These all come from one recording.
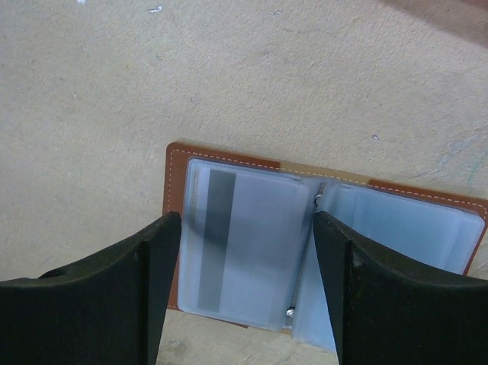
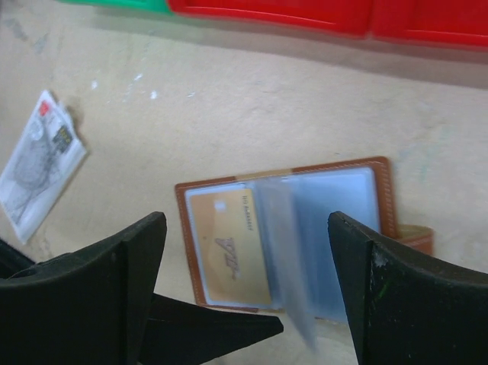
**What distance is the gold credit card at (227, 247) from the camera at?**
Approximately 22.8cm.

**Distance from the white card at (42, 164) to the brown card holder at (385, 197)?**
Approximately 33.1cm.

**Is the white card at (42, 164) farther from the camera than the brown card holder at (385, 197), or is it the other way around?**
The white card.

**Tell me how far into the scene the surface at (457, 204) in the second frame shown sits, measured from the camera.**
Approximately 16.1cm.

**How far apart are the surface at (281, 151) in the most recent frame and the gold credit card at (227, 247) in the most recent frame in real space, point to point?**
Approximately 8.4cm.

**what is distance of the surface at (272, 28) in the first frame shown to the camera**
Approximately 13.2cm.

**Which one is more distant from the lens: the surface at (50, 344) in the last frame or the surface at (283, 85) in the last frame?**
The surface at (283, 85) in the last frame.

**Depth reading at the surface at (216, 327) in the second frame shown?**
Approximately 15.1cm.

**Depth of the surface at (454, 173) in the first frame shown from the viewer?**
Approximately 13.9cm.

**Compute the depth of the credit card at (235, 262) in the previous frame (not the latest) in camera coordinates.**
Approximately 16.3cm.

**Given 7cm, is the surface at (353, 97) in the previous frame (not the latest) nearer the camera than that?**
No.

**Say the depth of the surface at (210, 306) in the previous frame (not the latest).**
Approximately 17.5cm.

